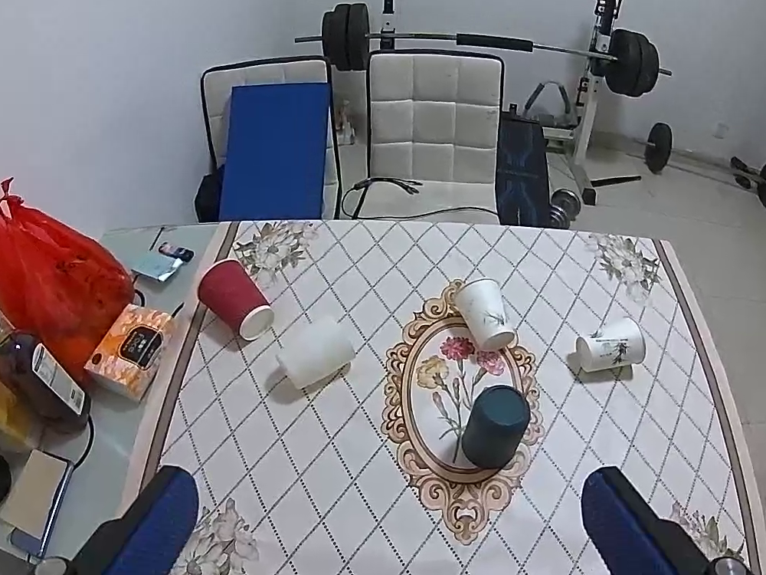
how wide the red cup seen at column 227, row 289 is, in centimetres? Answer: 7.5 centimetres
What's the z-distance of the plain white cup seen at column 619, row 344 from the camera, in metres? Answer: 0.619 metres
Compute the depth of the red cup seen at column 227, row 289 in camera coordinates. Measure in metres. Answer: 0.679 metres
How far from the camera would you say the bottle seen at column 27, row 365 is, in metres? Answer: 0.490 metres
